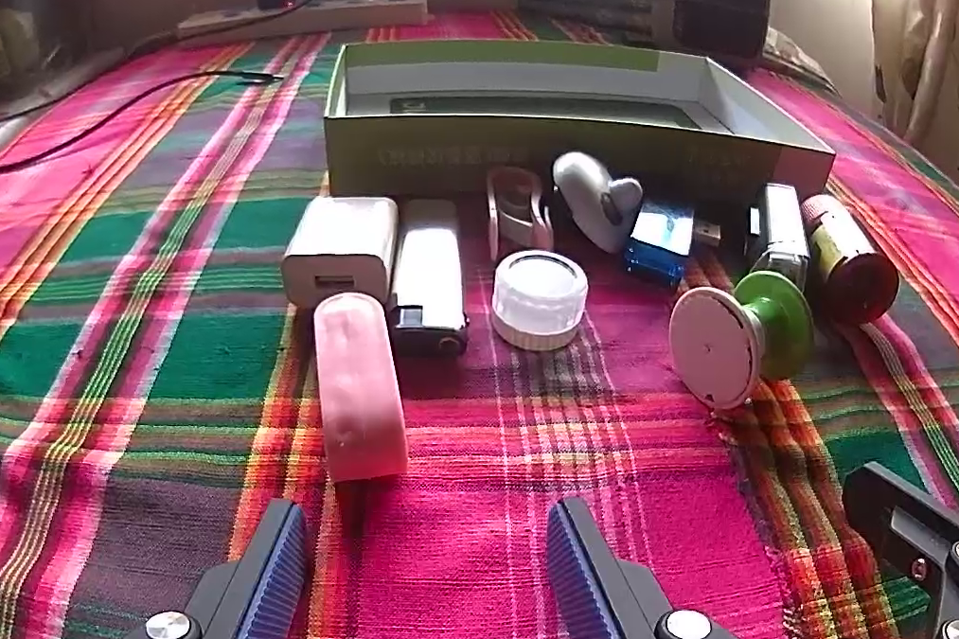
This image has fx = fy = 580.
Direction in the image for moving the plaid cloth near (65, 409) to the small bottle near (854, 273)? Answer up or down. up
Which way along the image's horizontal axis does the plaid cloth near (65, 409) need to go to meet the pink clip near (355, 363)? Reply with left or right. right
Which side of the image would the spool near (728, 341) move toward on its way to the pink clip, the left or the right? left
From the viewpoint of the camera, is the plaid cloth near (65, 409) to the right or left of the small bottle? left
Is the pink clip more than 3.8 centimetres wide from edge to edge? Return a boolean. false
